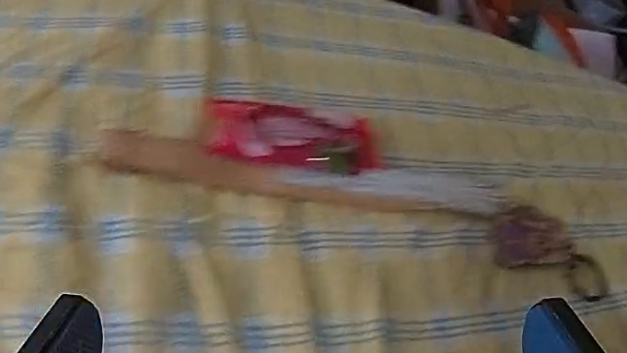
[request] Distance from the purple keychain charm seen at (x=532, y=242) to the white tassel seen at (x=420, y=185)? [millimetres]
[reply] 67 mm.
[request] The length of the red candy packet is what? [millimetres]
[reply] 85 mm.
